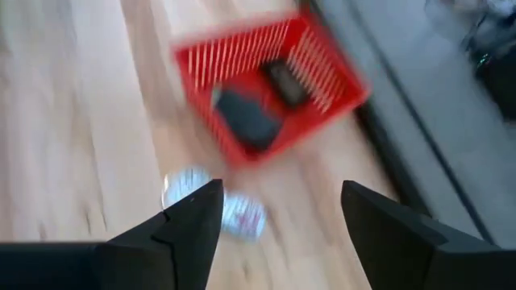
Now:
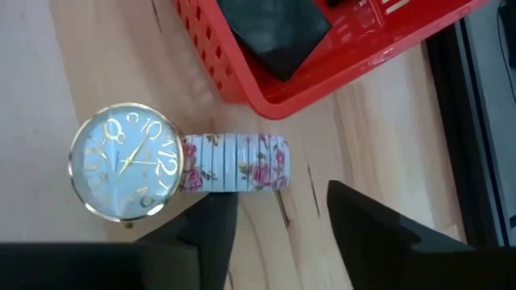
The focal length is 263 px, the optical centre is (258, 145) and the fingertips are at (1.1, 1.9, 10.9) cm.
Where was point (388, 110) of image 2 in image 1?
[336, 165]
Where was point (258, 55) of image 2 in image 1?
[246, 141]
